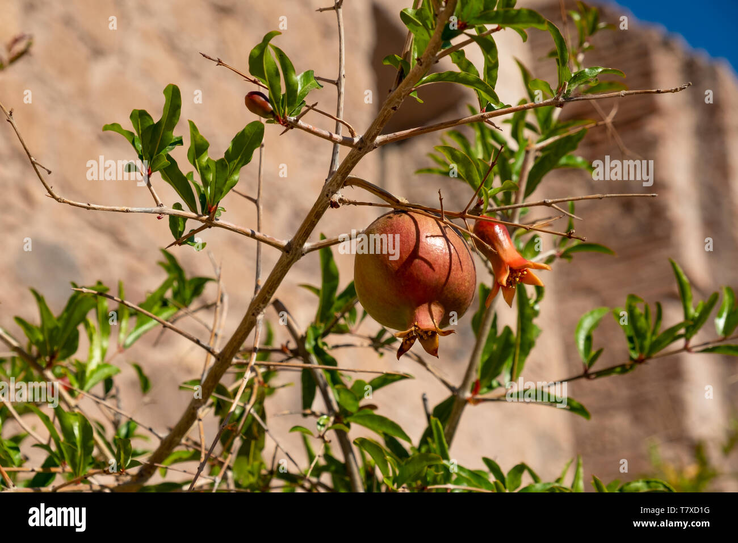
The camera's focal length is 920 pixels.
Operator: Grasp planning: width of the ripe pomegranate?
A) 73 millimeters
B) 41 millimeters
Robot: A) 73 millimeters
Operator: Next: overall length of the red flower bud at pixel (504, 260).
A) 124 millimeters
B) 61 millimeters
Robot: B) 61 millimeters
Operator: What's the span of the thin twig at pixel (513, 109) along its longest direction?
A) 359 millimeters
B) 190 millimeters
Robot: B) 190 millimeters
